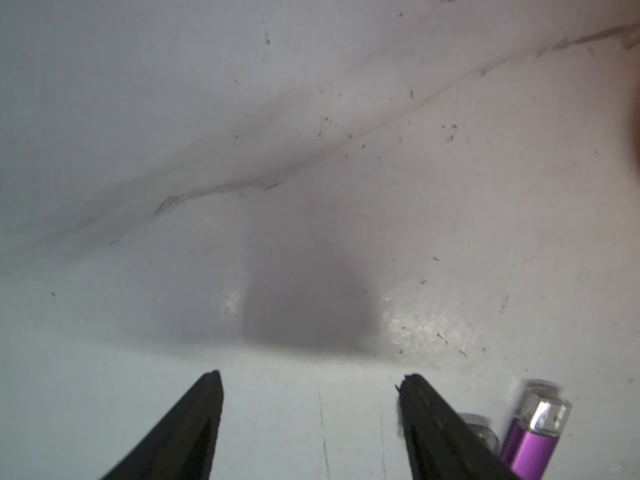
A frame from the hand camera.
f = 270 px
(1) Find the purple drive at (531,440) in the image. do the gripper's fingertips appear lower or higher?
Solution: Higher
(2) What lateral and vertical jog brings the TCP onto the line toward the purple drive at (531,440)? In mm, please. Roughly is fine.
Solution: 94 millimeters to the right and 39 millimeters down
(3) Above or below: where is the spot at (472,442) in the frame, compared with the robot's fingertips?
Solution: Below
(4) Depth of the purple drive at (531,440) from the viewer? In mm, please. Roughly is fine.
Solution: Approx. 117 millimeters
